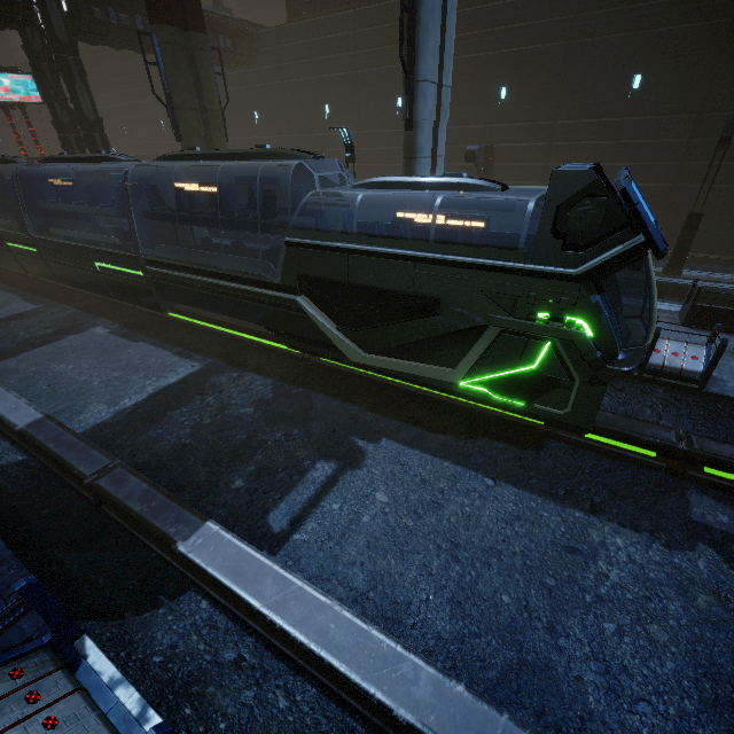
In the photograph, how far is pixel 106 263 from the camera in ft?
45.7

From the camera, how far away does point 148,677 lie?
4.45 metres

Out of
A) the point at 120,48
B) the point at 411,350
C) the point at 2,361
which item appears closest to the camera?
the point at 411,350

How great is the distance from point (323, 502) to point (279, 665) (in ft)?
9.12

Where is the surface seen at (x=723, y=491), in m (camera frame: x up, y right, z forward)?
(-2.53, 7.24, 7.46)

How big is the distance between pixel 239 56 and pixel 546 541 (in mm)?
32060

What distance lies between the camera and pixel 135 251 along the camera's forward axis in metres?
12.5

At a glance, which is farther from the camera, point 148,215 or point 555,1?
point 555,1

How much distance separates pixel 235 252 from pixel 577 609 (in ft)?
42.2

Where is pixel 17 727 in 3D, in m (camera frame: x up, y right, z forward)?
(-3.32, -3.22, 3.38)

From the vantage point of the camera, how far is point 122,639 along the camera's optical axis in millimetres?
4887

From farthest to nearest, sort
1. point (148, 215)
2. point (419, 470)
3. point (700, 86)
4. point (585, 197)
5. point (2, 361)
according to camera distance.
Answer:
point (700, 86) > point (2, 361) > point (148, 215) > point (419, 470) > point (585, 197)

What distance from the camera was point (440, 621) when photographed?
5578mm

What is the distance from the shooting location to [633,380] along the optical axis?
9.24 metres

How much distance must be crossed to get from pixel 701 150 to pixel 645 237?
17882 mm

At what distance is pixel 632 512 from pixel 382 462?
16.4ft

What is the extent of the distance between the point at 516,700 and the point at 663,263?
19645 mm

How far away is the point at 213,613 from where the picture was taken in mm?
5703

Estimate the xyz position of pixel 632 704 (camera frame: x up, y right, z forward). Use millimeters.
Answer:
(-4321, 3397, 4695)

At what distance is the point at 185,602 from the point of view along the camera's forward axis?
5.80m

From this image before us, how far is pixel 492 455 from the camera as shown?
8477mm

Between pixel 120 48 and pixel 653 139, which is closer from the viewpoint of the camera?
pixel 653 139

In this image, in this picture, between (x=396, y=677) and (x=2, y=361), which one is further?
(x=2, y=361)
